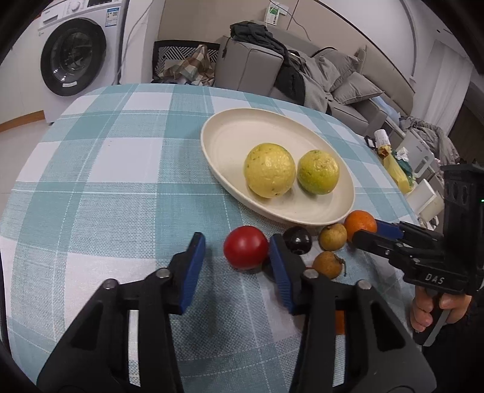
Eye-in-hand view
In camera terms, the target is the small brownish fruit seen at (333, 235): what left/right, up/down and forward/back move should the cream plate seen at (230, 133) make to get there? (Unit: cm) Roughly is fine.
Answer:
right 9 cm, then down 11 cm, then back 9 cm
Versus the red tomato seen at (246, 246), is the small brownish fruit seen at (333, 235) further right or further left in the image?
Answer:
right
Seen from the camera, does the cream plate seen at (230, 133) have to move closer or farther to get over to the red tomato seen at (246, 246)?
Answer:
closer
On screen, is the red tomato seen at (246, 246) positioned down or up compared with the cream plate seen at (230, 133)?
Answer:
down
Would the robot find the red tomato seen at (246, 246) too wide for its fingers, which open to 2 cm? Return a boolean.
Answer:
true
